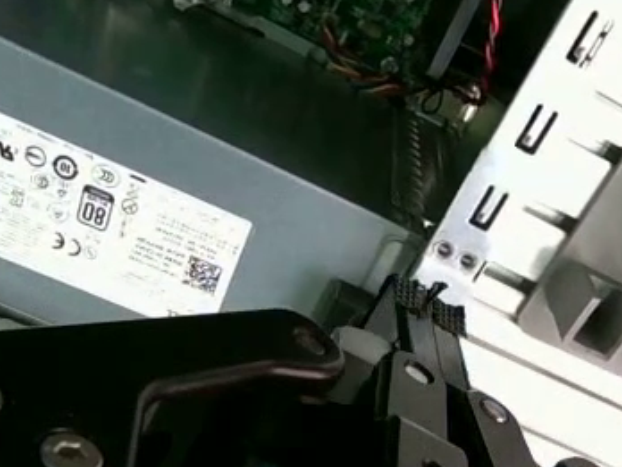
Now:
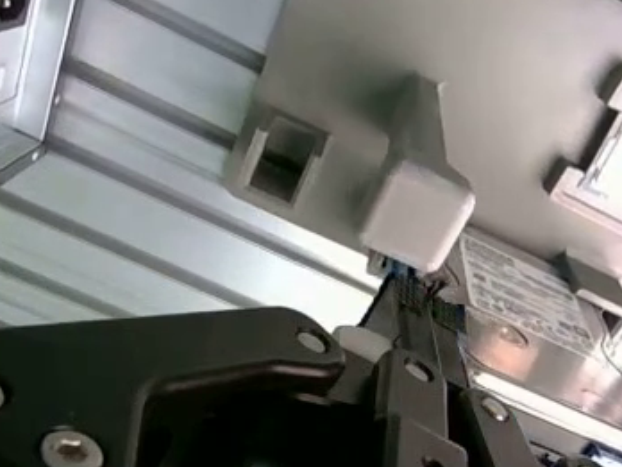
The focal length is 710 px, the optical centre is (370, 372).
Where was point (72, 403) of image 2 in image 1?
on the gripper
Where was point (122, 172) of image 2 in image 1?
hidden
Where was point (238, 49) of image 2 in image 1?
[554, 214]
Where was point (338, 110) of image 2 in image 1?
out of view
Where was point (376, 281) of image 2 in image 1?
out of view
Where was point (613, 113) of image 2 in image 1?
out of view
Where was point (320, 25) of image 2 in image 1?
out of view
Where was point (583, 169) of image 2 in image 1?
out of view
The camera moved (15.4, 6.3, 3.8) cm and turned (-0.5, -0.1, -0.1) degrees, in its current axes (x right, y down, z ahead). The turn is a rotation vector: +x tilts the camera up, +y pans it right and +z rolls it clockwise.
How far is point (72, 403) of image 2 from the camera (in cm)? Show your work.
In image 1: it moves with the camera, so can't triangulate
Estimated depth ≈ 7.7 cm
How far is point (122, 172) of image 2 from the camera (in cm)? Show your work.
In image 1: hidden, so can't triangulate
Estimated depth ≈ 35.3 cm
